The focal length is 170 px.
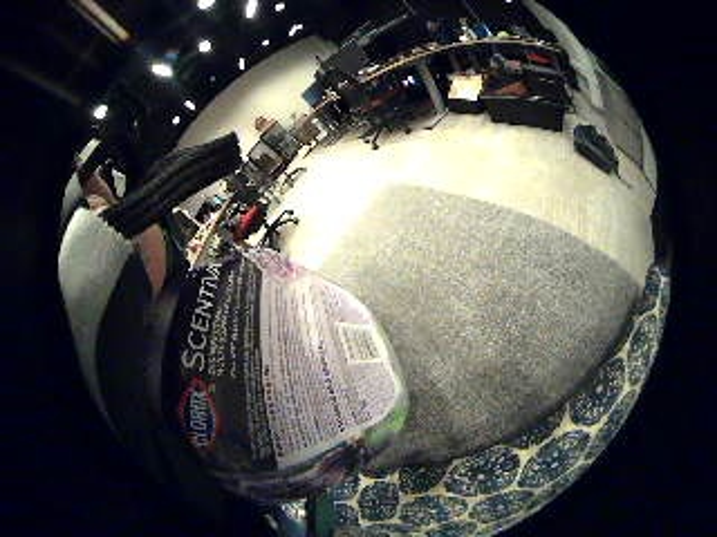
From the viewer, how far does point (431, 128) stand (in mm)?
1134
